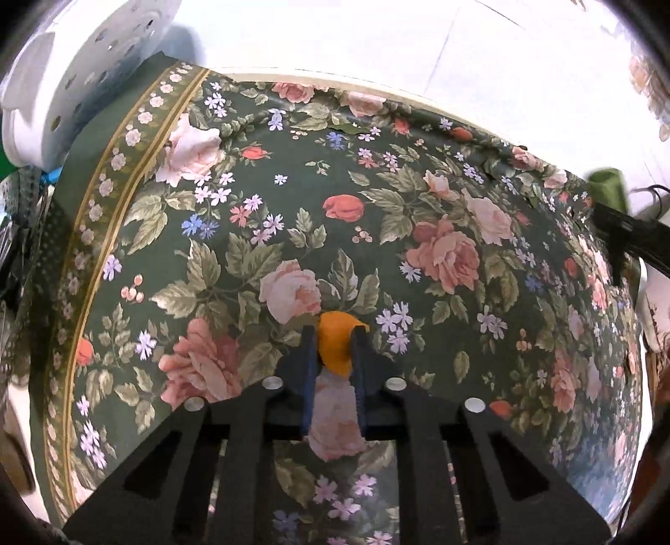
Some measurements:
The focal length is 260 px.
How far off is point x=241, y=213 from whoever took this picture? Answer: Around 151 millimetres.
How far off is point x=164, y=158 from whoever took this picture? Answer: Around 132 millimetres.
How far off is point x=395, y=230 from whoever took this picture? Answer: Around 165 millimetres.
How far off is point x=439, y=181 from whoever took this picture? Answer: Around 201 millimetres.
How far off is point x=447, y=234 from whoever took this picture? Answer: Around 173 millimetres.
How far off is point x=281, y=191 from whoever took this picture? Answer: Around 164 millimetres.
